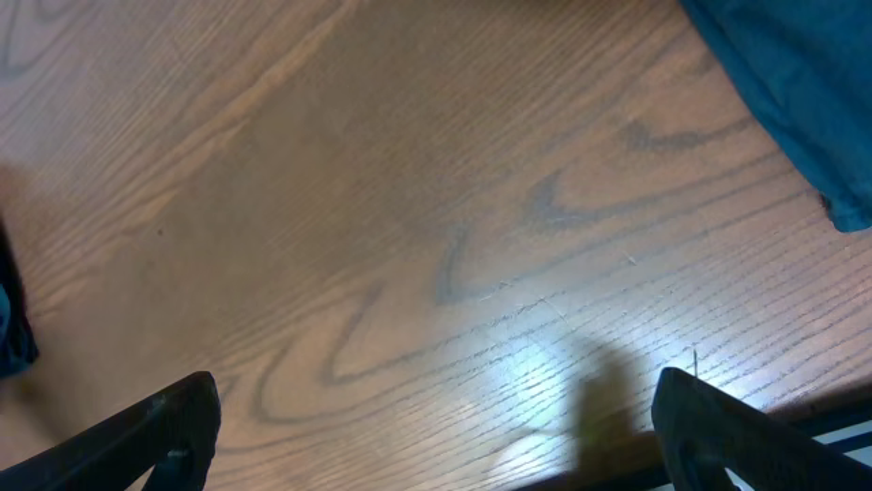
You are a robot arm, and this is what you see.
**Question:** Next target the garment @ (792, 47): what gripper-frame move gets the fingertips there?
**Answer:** right: 7.5 inches / up: 2.7 inches / forward: 7.3 inches

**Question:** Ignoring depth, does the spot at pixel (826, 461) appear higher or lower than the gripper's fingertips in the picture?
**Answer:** lower

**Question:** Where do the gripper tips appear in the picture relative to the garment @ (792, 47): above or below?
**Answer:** below

